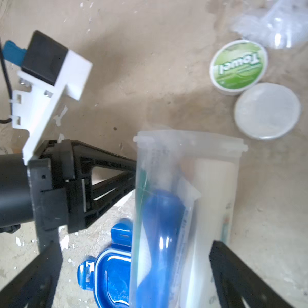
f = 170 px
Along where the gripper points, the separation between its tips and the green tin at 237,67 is 11.4 cm.
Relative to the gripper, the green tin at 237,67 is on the right.
